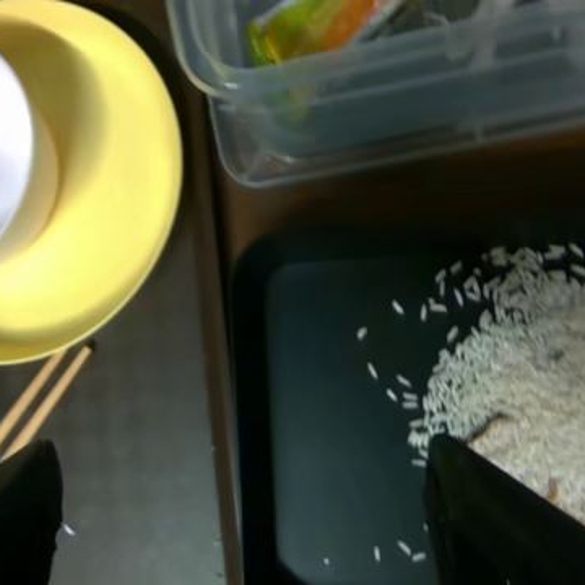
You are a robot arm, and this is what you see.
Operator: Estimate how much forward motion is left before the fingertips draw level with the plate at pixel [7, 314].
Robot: Estimated 0.170m.
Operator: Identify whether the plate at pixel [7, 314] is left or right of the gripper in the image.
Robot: It's left for the plate at pixel [7, 314].
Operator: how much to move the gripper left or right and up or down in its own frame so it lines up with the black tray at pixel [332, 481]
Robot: It's 0.045m to the right and 0.108m down in the gripper's frame.
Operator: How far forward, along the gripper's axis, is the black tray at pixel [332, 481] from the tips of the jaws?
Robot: 0.111m in the pointing direction.
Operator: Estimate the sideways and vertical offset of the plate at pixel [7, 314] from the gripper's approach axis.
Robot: Aligning the claw with the plate at pixel [7, 314] in the end effector's frame takes 0.118m to the left and 0.053m down.
